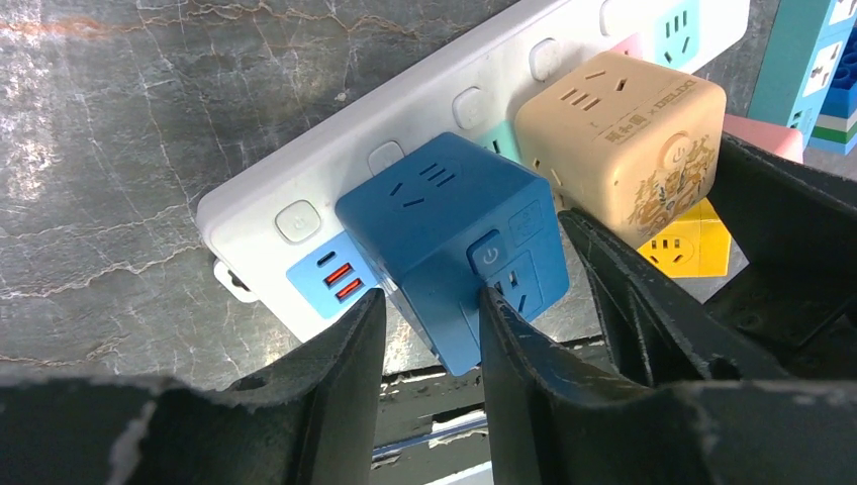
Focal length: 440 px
If the column index for the yellow plug seen at (620,128) were accidentally copied from the blue cube plug seen at (448,219), would it be too large or too small, with columns numbered left to right? -> too small
Suppose the image is mirrored so that its left and right trade places. Is the yellow plug seen at (620,128) then on the right or left side? -> left
If this image were a map with north pointing down, which of the yellow plug seen at (620,128) or the blue cube plug seen at (448,219) would lie further north? -> the blue cube plug
